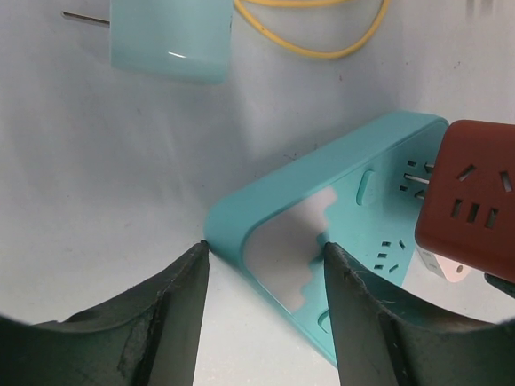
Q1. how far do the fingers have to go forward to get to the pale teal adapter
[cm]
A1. 4.5 centimeters

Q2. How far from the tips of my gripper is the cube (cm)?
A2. 8.8 centimeters

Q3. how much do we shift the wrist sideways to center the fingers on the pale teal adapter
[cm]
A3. Left 3.3 centimeters

